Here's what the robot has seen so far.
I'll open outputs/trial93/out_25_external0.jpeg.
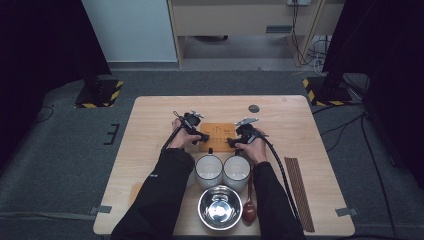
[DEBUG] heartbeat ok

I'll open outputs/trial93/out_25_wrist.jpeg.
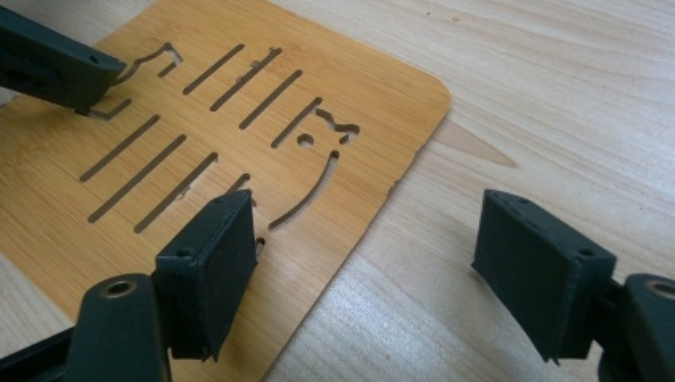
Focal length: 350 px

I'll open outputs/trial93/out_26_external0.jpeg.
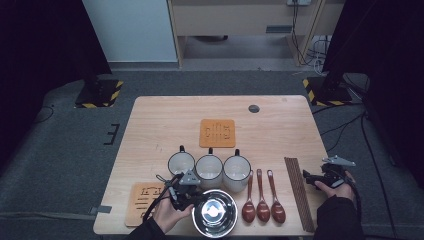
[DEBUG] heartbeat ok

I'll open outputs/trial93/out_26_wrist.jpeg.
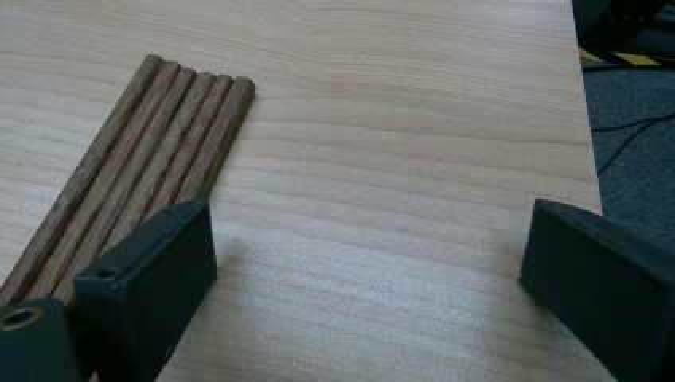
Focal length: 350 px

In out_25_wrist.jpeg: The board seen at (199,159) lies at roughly 12.1 cm from the camera.
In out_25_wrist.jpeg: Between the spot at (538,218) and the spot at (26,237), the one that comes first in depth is the spot at (538,218).
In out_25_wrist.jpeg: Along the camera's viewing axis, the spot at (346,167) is 11.9 cm out.
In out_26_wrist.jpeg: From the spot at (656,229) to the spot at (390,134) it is 90.6 cm.
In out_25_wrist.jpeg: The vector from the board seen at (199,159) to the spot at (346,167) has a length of 5.1 cm.
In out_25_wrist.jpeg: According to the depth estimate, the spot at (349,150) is 12.2 cm from the camera.
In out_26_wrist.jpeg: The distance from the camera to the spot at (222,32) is 14.6 cm.
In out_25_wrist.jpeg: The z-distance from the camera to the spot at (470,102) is 13.7 cm.
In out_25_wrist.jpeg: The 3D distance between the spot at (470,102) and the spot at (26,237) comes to 16.3 cm.
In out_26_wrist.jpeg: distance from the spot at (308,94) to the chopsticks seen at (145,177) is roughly 6.3 cm
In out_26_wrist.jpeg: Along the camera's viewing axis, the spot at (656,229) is 72.9 cm out.
